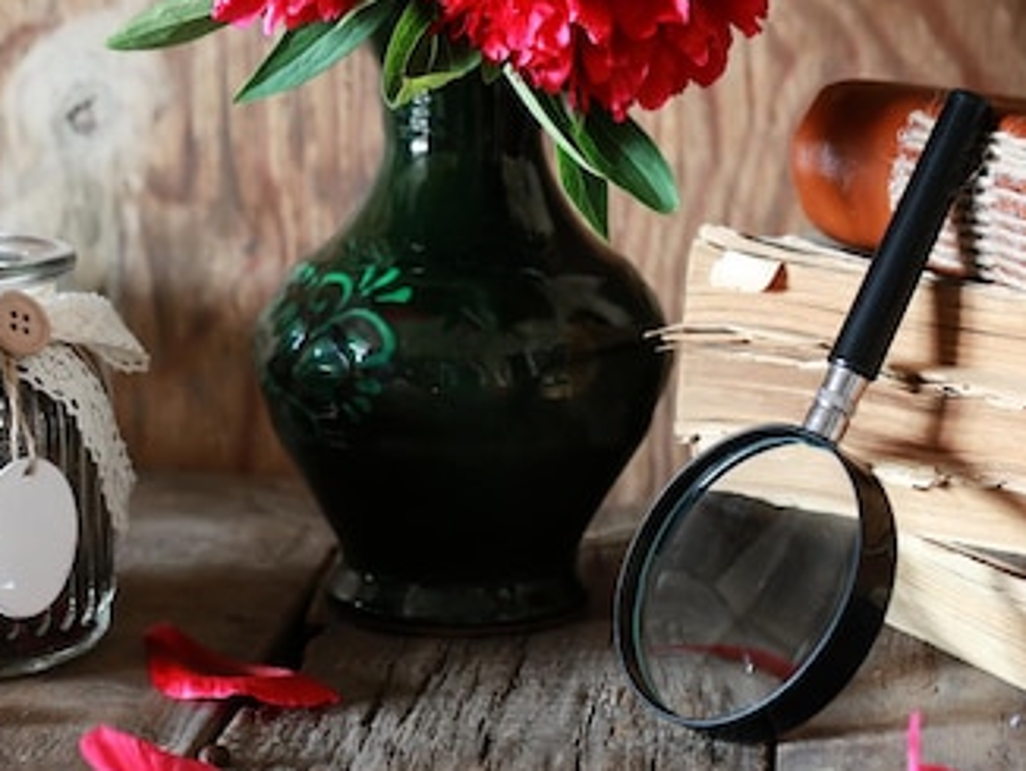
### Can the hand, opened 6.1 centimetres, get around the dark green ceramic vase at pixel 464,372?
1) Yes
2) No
2)

